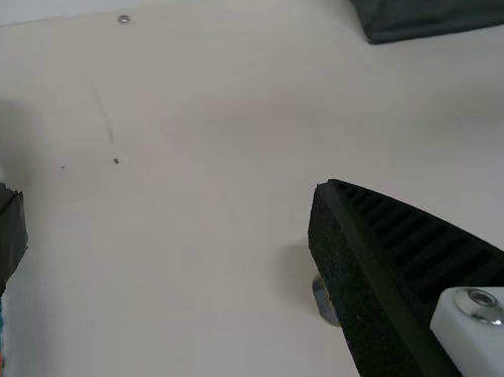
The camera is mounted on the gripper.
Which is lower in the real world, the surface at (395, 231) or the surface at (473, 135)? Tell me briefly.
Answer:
The one that's lower is the surface at (473, 135).
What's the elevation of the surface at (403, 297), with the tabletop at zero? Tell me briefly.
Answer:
Measured up from the tabletop, the surface at (403, 297) is at 12.9in.
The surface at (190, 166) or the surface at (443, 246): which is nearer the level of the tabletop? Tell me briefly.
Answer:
The one that's lower is the surface at (190, 166).
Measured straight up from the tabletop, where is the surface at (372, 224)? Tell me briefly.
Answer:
The surface at (372, 224) is 12.4in above the tabletop.
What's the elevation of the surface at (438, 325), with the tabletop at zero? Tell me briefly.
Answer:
The surface at (438, 325) is 13.1in above the tabletop.
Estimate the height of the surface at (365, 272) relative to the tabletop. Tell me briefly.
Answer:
Relative to the tabletop, the height of the surface at (365, 272) is 12.7in.
